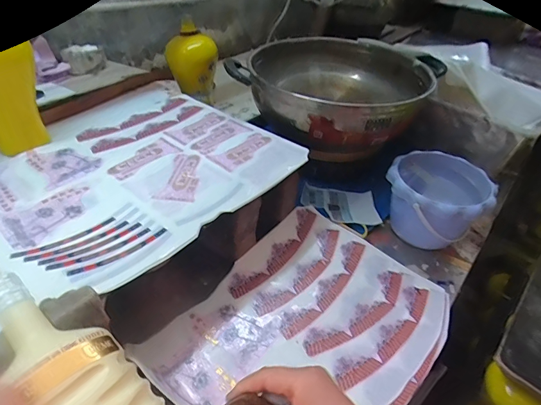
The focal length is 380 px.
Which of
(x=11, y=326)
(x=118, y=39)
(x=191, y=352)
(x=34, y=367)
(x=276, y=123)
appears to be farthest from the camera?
(x=118, y=39)

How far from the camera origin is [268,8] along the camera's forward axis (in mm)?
1251

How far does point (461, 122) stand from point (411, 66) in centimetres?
16.1

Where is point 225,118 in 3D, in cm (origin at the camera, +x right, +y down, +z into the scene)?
(-7.9, -14.7, 65.8)

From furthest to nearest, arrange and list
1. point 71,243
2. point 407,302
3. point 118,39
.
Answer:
point 118,39 > point 407,302 > point 71,243

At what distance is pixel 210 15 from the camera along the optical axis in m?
1.067

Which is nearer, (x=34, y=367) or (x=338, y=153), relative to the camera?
(x=34, y=367)

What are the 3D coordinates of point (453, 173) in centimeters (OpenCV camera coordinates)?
(31.8, -5.1, 65.8)

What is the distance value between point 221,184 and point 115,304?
21.3 centimetres

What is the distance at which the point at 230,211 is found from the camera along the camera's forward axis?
1.553ft

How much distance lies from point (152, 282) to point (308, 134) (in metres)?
0.337

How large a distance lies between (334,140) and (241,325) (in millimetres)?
335

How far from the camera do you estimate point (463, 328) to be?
113.2cm

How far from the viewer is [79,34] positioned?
34.04 inches

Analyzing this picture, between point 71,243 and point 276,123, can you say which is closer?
point 71,243

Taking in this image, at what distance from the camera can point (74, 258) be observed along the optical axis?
15.95 inches

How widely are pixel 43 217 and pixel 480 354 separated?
1.059 m

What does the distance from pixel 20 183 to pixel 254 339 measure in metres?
0.370

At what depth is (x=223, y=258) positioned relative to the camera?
57.1 cm

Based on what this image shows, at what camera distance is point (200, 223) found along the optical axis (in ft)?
1.475

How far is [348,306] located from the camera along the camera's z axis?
0.534 m

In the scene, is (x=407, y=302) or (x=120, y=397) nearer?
(x=120, y=397)

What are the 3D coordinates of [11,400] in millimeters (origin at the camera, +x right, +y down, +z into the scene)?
(-170, 130, 248)
